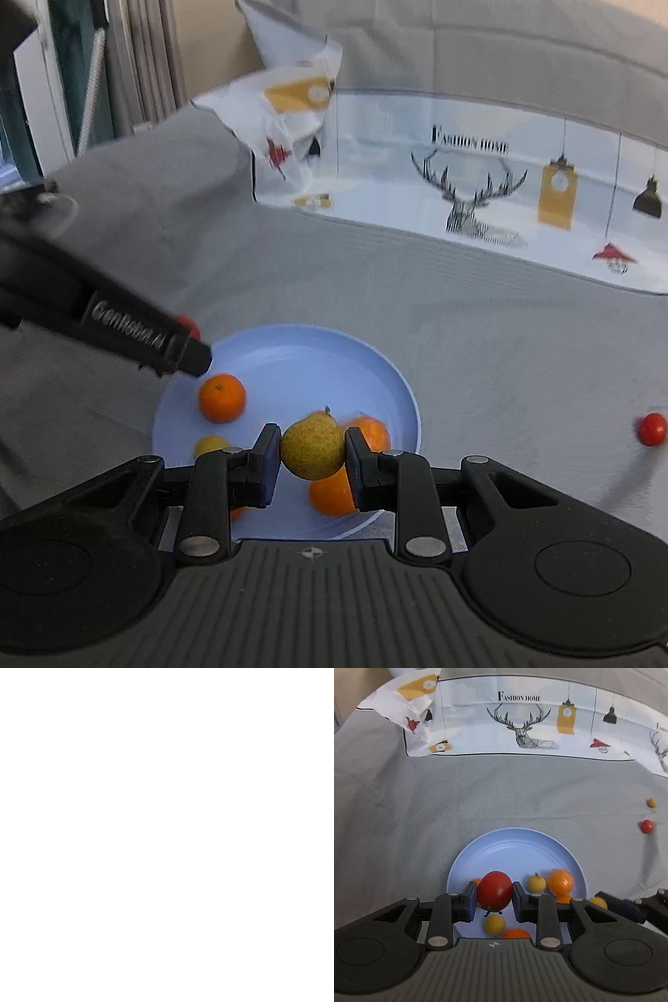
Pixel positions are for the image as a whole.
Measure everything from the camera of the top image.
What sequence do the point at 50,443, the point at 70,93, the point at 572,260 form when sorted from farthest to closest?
the point at 70,93 > the point at 572,260 > the point at 50,443

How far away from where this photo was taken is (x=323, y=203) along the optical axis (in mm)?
572

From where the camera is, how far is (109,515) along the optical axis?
0.190 ft

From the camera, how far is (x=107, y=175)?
33.3 centimetres

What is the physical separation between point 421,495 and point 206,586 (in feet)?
0.158

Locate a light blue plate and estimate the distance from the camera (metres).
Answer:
[296,360], 0.327 metres

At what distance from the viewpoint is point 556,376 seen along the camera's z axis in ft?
1.052

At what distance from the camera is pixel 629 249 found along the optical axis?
1.520 feet

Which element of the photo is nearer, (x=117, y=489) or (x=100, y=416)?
(x=117, y=489)

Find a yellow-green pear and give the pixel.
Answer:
(314, 446)

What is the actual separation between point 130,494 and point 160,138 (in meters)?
0.471

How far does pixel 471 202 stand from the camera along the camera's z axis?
0.563 meters

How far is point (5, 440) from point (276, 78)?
603 millimetres

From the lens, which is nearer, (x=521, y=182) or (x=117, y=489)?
(x=117, y=489)

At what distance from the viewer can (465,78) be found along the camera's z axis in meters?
0.474

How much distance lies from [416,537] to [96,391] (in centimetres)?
34.0

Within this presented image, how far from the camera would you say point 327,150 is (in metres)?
0.617

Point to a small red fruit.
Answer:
[652,429]

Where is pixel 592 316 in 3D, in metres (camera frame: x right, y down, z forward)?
(0.306, -0.023, 0.378)

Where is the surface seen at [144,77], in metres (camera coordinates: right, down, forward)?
(-0.441, -0.620, 0.685)
